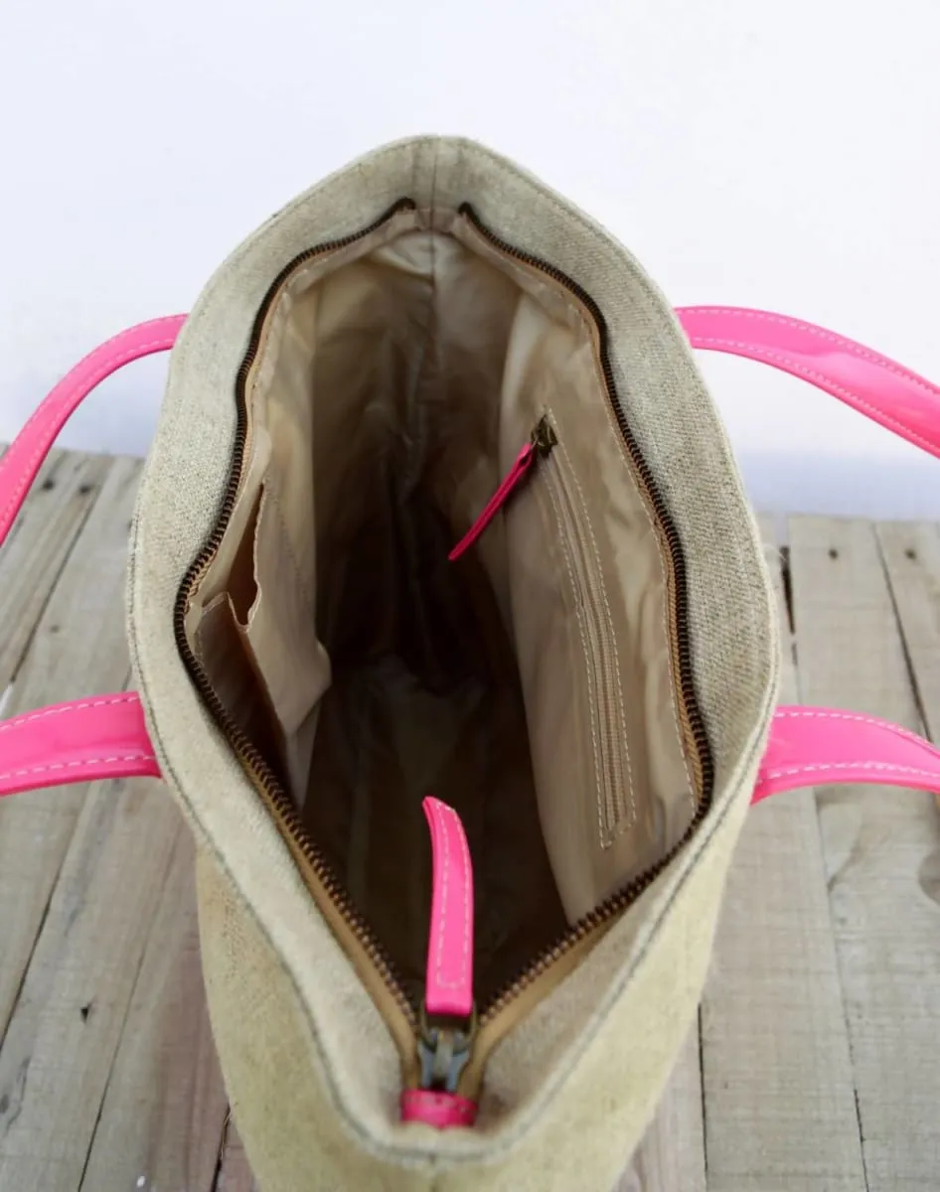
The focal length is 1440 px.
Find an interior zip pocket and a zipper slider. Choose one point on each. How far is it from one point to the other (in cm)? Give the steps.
Interior zip pocket: pixel (593, 646), depth ≈ 46.8 cm
Zipper slider: pixel (448, 955), depth ≈ 32.4 cm
Gap in the image plane ≈ 7.9 cm
Depth gap = 46.8 − 32.4 = 14.4 cm
Distance = √(gap in the image plane² + depth gap²) = √(7.9² + 14.4²) = 16.4 cm
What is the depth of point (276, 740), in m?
0.503
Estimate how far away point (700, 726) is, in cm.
37.3
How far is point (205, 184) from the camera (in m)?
0.631
